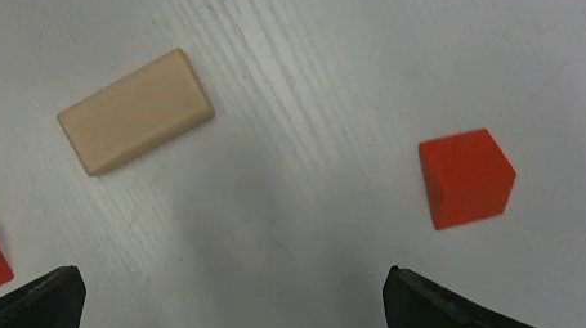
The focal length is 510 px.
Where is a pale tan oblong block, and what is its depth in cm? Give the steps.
Position in the image: (161, 100)
Opposite edges: (73, 148), (199, 80)
Size in pixels = sqrt((199 - 73)^2 + (148 - 80)^2) = 143 px
Physical size ≈ 5.9 cm
Distance from the camera = focal length * physical size / size in pixels = 510 * 5.9 / 143 = 21.0 cm
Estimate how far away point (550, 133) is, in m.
0.21
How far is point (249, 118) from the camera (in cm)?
21.7
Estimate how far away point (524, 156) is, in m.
0.21
